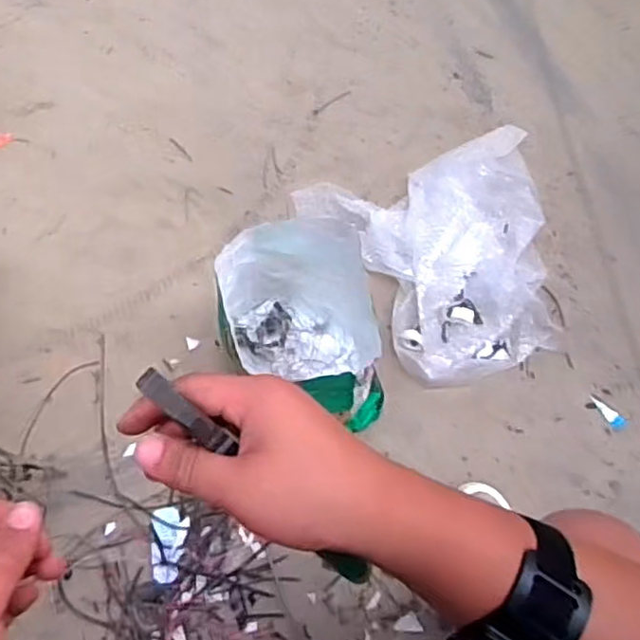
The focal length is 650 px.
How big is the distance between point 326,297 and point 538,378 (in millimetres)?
349

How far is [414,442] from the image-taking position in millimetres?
973

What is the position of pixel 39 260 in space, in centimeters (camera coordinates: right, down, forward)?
(-47.6, -10.6, 108.2)

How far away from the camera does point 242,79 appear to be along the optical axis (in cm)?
130.0

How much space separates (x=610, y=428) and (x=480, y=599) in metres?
0.77

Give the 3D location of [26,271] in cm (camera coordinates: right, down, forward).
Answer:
(-49.2, -8.6, 107.1)

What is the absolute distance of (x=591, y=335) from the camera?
3.457ft

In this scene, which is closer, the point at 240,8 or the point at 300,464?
the point at 300,464

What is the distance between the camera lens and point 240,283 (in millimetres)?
977

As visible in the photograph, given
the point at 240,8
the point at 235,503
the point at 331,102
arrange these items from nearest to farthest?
1. the point at 235,503
2. the point at 331,102
3. the point at 240,8

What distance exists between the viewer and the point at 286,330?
3.381 ft

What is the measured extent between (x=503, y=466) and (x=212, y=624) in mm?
449

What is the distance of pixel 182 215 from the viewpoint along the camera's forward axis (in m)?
1.15

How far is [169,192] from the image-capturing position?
116.8 cm

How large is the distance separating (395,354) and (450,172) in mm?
376

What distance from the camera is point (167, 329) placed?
3.424ft

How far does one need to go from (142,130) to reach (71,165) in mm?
153

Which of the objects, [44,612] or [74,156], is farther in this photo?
[74,156]

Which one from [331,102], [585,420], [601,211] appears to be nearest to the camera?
[585,420]

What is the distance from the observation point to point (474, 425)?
0.99 meters

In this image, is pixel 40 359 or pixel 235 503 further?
pixel 40 359

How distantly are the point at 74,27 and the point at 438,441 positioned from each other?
1.17 metres

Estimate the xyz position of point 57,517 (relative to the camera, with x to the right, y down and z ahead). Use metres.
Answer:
(-0.352, 0.258, 0.890)
